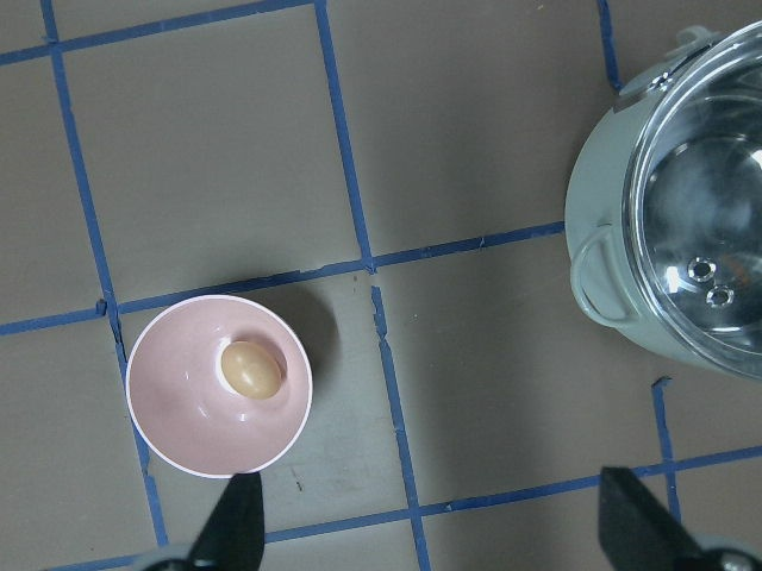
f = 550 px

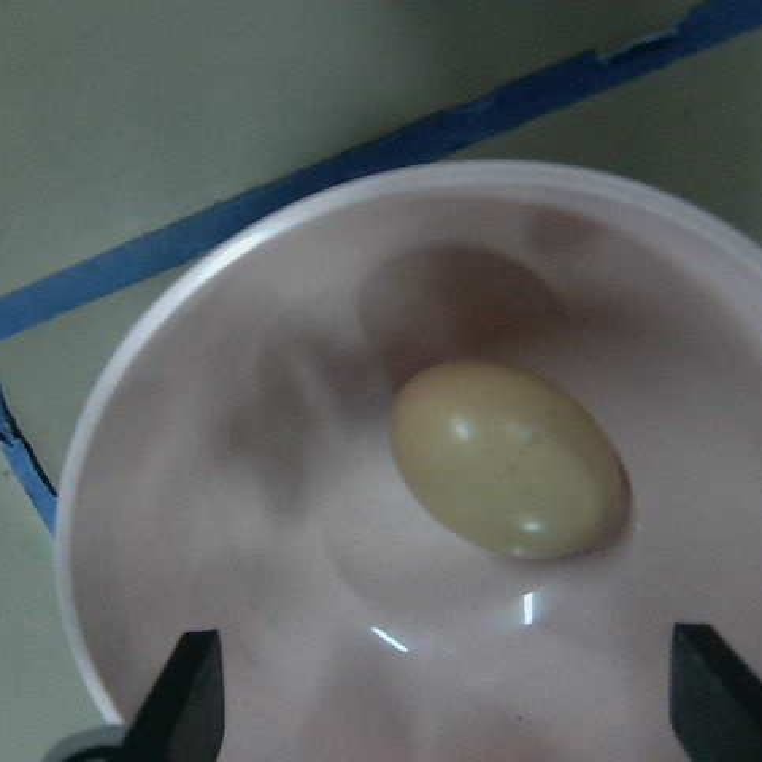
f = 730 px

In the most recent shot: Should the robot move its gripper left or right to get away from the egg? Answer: left
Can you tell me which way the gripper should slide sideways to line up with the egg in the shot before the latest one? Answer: left
